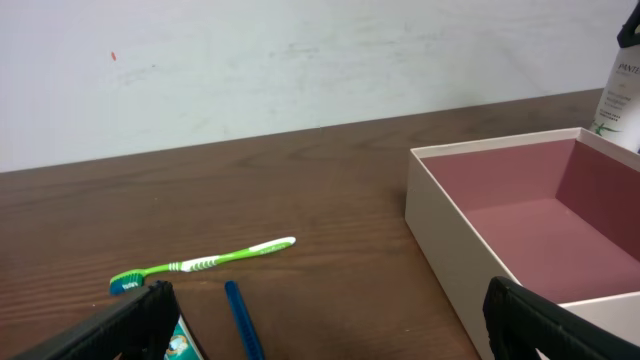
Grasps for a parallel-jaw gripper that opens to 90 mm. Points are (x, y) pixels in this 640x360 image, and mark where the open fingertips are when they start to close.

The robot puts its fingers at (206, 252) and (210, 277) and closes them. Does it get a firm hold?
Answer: Yes

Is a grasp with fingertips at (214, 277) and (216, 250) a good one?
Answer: Yes

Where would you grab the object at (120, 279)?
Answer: [[207, 255], [208, 275]]

